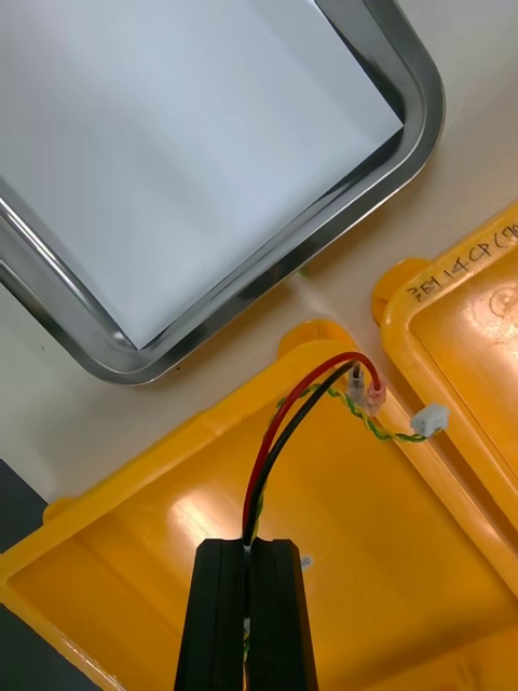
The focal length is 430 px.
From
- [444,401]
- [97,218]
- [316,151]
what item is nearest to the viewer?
[444,401]

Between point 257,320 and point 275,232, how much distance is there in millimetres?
59

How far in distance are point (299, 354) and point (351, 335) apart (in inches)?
3.04

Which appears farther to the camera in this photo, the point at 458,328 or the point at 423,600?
the point at 423,600

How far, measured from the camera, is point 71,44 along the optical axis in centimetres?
23.9

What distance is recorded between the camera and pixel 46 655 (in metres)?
0.41

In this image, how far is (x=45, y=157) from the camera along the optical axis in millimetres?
260

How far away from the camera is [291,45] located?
22.8 centimetres

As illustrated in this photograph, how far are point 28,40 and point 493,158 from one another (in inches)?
10.81

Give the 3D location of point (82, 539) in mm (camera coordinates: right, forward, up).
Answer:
(-142, 358, -164)

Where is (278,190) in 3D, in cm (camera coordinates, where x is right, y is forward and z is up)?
(1.7, 25.3, 9.2)

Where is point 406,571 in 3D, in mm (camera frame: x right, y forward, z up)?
(126, 340, -183)

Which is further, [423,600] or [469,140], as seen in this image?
[423,600]

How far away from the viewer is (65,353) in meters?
0.31

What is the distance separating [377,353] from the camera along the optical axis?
0.938 feet

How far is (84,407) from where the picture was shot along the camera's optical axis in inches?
12.57

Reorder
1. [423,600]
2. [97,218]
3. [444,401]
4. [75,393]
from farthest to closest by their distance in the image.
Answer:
1. [423,600]
2. [75,393]
3. [97,218]
4. [444,401]

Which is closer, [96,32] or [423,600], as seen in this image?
[96,32]

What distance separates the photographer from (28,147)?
0.851 ft

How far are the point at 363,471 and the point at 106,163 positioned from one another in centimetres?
27.2

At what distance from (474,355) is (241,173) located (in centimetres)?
18.9

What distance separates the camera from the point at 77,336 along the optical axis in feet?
0.89

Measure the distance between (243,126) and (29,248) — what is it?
0.15 meters
